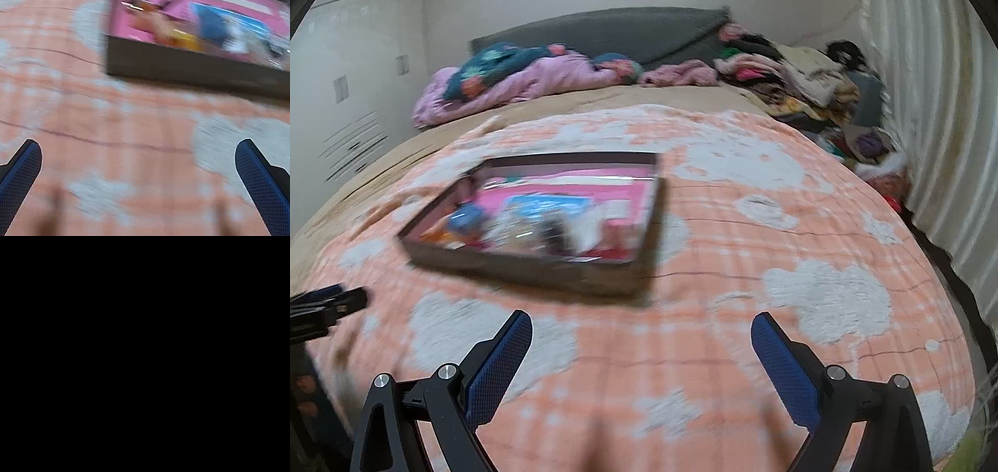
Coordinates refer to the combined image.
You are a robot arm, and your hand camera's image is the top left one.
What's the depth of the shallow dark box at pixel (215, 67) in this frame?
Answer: Depth: 18.8 cm.
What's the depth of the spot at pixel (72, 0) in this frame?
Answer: Depth: 25.0 cm.
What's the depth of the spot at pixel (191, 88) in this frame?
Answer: Depth: 20.6 cm.
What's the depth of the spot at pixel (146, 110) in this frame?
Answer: Depth: 18.5 cm.
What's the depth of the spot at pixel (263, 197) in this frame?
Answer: Depth: 8.4 cm.
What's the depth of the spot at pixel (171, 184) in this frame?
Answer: Depth: 16.0 cm.
